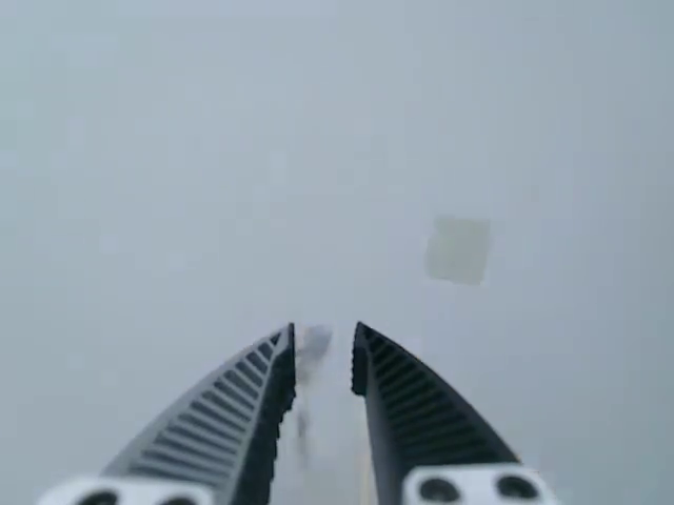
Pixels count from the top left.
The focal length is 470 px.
The z-distance from the camera to point (592, 449) is 46.6 centimeters.
Of point (641, 47) and point (122, 135), the camera is closer to point (122, 135).
By my estimate, point (231, 410) is 9.4 centimeters from the camera.
